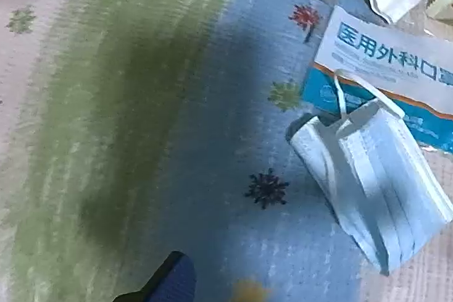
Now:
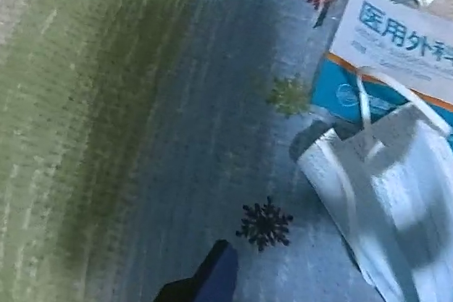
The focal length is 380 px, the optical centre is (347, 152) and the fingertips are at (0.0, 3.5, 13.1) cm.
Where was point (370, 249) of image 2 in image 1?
[347, 208]
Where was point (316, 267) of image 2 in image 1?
[306, 221]
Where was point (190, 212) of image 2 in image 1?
[212, 178]
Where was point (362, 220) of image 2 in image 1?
[341, 186]
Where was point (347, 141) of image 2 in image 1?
[329, 127]
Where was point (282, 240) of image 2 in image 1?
[280, 200]
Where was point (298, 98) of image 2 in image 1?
[291, 96]
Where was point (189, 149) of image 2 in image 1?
[210, 133]
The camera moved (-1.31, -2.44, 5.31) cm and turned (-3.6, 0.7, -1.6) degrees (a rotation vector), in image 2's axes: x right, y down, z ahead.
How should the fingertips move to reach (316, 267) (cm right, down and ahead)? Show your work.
Same point in image 1: (306, 221)
Lens distortion: small
With the camera's turn undone = (306, 221) rotated by (3.6, -0.7, 1.6) degrees = (300, 195)
Parallax in y = 195 - 267 = -72 px
Pixels from centre = 195 - 152 = 43 px
Depth = (focal length × move down - pixels from centre × move ahead) / parallax = (380 × (-2.44) - 43 × 5.31) / (-72) = (-927.2 - 228.33) / (-72) = -1155.53 / (-72) = 16.0 cm
Right of the camera = (x - centre x) × depth / focal length = (316 - 347) × 16.0 / 380 = -1.3 cm
Down from the camera = (y - centre y) × depth / focal length = (267 - 152) × 16.0 / 380 = 4.8 cm
Offset = (right, down, depth) - fingertips = (-1.3, 4.8, 16.0) - (0.0, 3.5, 13.1) = (-1.3, 1.3, 2.9) cm
Would the fingertips close on that exact spot? no
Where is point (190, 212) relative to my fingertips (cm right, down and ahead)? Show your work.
Same point in image 1: (212, 178)
Lens distortion: noticeable, but triangulation still works here
With the camera's turn undone = (212, 178) rotated by (3.6, -0.7, 1.6) degrees = (207, 150)
Parallax in y = 150 - 212 = -62 px
Pixels from centre = 150 - 152 = -2 px
Depth = (focal length × move down - pixels from centre × move ahead) / parallax = (380 × (-2.44) - (-2) × 5.31) / (-62) = (-927.2 - (-10.62)) / (-62) = -916.58 / (-62) = 14.8 cm
Right of the camera ≈ -6.6 cm
Down from the camera ≈ 2.5 cm
Offset = (right, down, depth) - fingertips = (-6.6, 2.5, 14.8) - (0.0, 3.5, 13.1) = (-6.6, -1.0, 1.7) cm
Would the fingertips close on that exact spot? no
